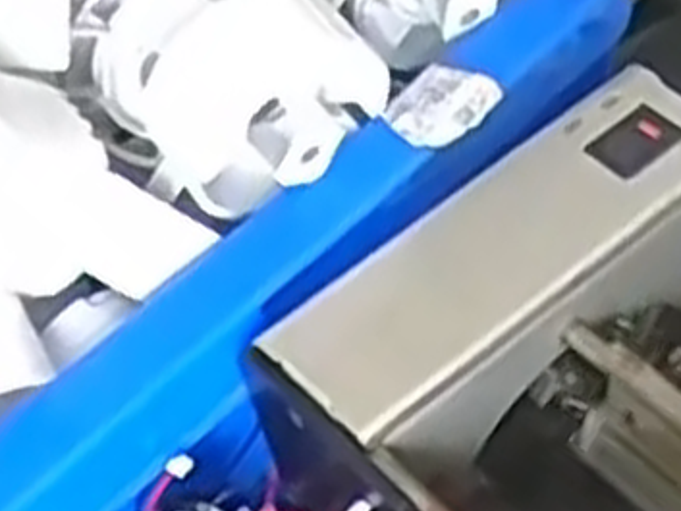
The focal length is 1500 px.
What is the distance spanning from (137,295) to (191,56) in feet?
0.189

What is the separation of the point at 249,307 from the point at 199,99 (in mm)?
53

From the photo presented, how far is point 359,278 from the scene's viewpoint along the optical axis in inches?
13.15

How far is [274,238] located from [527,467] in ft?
0.301

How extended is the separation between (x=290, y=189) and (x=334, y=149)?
0.015 m

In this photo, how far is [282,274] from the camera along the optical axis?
349 millimetres

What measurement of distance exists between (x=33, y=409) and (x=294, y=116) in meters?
0.091

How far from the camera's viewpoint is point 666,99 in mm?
357

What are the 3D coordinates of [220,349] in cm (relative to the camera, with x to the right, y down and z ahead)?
(-2.7, 2.1, 34.2)

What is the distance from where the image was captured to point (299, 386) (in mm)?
324

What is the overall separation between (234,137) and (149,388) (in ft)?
0.221

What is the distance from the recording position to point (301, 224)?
35.7 cm

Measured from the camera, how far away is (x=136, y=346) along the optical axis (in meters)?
0.339

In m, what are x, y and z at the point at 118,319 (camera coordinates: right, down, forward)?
(-0.053, 0.015, 0.363)

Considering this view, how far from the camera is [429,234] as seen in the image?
0.345 meters

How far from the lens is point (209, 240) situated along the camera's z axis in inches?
14.14

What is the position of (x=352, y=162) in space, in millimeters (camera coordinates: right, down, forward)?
(3, -22, 363)

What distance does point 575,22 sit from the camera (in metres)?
0.403
